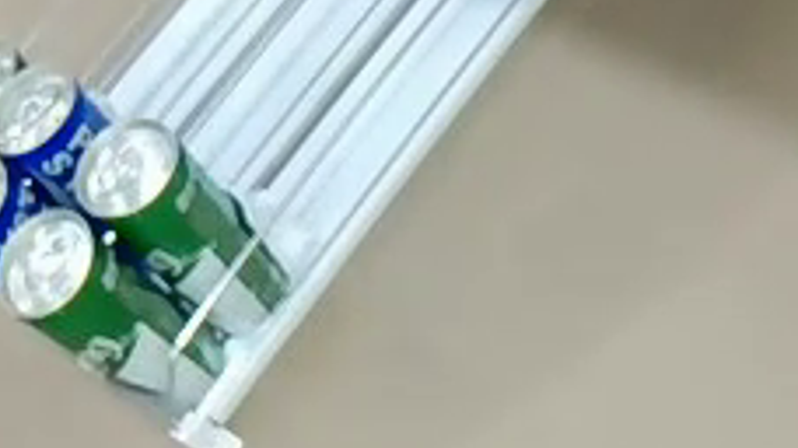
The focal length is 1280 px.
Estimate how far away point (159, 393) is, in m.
0.610
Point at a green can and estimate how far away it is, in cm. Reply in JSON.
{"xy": [61, 274], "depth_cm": 53.6}
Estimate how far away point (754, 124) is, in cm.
63.7
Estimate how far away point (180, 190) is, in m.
0.551
